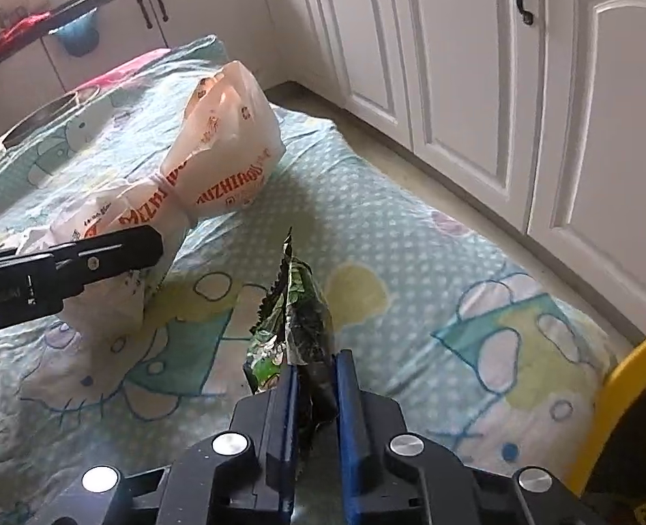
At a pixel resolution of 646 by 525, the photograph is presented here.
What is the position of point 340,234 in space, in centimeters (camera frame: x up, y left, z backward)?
(1.3, -0.8, -19.9)

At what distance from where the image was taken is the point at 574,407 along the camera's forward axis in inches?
4.92

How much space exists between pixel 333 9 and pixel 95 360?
3.723 ft

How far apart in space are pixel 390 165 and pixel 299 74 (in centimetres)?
62.9

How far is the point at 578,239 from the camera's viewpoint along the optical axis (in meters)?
0.640

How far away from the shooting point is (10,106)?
1130 mm

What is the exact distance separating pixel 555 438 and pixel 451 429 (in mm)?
38

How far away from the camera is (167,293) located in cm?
19.6

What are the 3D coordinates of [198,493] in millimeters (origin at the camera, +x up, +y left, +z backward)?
(-39, 21, -60)

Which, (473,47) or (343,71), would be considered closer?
(473,47)

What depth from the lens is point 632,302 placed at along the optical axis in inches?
22.14

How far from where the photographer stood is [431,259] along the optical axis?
17.9 centimetres

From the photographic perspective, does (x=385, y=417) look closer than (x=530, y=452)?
Yes

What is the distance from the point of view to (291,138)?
0.871ft

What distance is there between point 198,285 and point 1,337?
0.139 meters

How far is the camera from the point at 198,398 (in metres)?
0.151

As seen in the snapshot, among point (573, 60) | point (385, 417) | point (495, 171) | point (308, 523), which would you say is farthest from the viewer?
point (495, 171)
